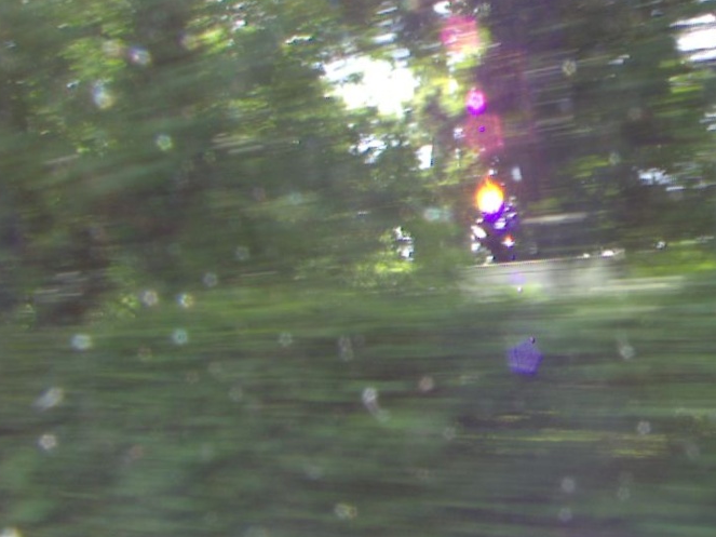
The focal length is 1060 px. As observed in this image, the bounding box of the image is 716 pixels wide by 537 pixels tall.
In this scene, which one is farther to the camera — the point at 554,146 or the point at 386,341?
the point at 554,146

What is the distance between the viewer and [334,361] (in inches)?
221

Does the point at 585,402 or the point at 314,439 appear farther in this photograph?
the point at 314,439

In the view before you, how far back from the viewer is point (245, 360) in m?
5.94

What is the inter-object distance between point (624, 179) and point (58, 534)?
460cm

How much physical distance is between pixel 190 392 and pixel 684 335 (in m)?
3.34

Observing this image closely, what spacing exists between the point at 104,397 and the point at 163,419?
1.69ft

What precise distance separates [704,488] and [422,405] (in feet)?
7.12

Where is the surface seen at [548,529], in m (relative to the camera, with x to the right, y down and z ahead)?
(0.85, 1.13, 4.63)

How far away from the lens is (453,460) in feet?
16.5

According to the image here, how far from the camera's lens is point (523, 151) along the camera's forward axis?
9.42m

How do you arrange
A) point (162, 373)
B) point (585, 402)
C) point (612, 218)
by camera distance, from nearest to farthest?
point (585, 402) < point (162, 373) < point (612, 218)

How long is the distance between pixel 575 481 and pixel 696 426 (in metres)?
0.83

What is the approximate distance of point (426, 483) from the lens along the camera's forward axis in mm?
5189

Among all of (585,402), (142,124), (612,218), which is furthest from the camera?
(612,218)

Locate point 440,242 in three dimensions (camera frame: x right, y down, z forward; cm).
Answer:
(90, -27, 1146)

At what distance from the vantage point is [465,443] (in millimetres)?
5069

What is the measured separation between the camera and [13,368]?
8.03 meters

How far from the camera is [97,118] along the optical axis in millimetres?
7524

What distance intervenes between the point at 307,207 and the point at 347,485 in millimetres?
3035

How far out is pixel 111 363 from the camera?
6.96 meters

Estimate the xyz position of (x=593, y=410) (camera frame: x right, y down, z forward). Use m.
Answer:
(1.01, 0.58, 4.46)

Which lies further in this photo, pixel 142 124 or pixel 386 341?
pixel 142 124
